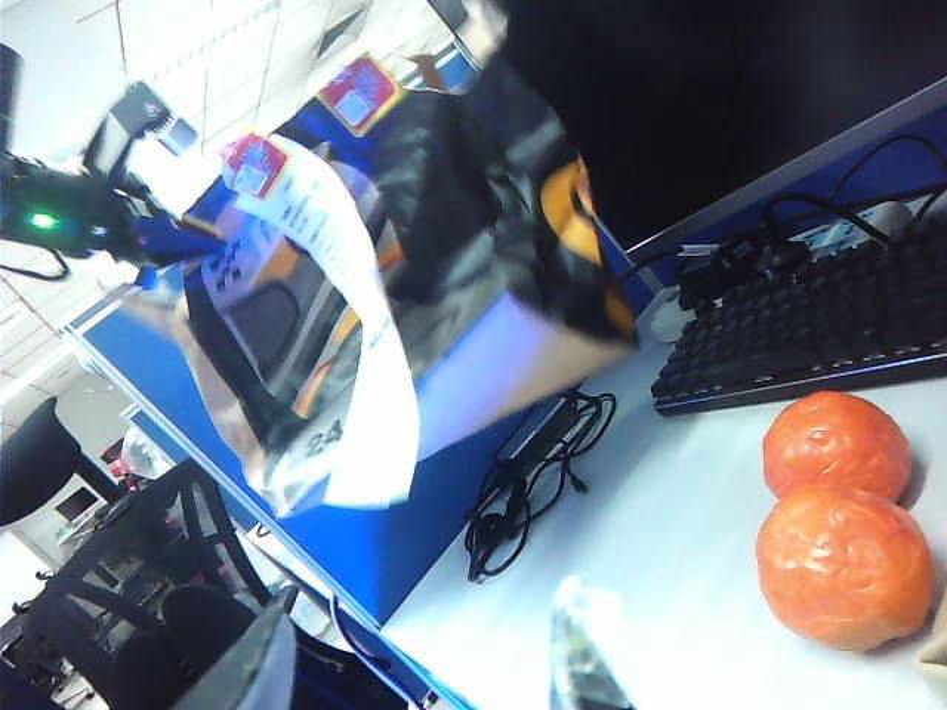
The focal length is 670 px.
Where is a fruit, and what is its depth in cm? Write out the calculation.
Location: (844, 555)
Opposite edges: (844, 488), (844, 648)
Size in the image = 648 - 488 = 160 px
Real size ≈ 7.2 cm
Distance = focal length * real size / size in the image = 670 * 7.2 / 160 = 30.1 cm
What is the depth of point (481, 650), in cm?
56.7
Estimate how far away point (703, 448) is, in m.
0.56
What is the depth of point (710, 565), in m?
0.45
